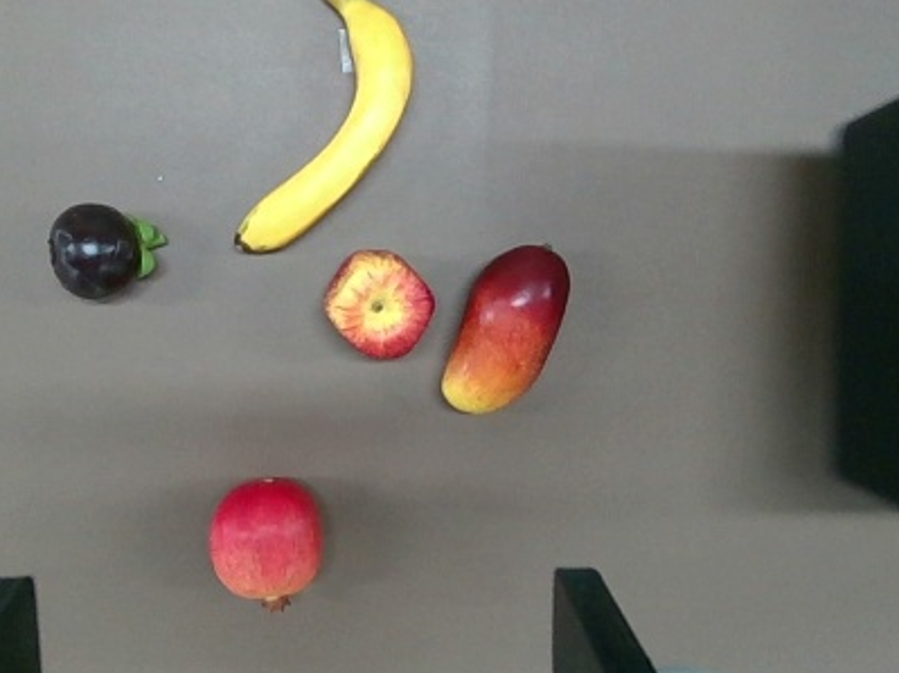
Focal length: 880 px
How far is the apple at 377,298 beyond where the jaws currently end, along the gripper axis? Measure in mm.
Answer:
Roughly 390 mm ahead of the tips.
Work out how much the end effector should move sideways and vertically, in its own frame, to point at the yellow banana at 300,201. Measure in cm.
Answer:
Shift 3 cm left and 7 cm up.
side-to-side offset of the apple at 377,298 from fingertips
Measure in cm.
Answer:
Something like 2 cm right.
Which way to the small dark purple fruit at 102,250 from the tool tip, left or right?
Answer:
The answer is left.
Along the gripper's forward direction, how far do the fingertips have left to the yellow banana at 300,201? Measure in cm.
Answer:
Approx. 41 cm.
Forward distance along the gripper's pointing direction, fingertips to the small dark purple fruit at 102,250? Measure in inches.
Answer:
Approximately 16 in.
